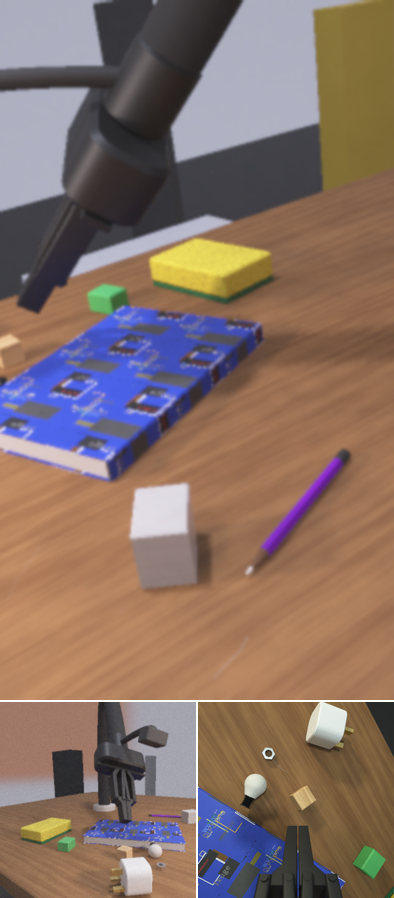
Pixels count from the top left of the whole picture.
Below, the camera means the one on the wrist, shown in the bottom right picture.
Input: Approach-axis distance from fingertips to the block at (303, 798), please. Answer in inches. A rough figure will do.
Output: 2 in
Input: Sideways, where's the bulb compared to the fingertips?
[1] left: 2 in [2] right: 2 in
Output: [1]
Input: tcp to the plug along the approach axis, how far
[1] 3 in [2] 17 in [3] 2 in [4] 8 in
Output: [1]
Input: Find the depth of the bulb.
[1] 3 in [2] 7 in
Output: [2]
Input: Estimate how much forward motion is left before the fingertips come level with the nut.
[1] 4 in [2] 7 in [3] 3 in [4] 5 in
Output: [1]
Input: Which direction, left or right, aligns the end effector with the plug?
[1] left [2] right
Output: [2]
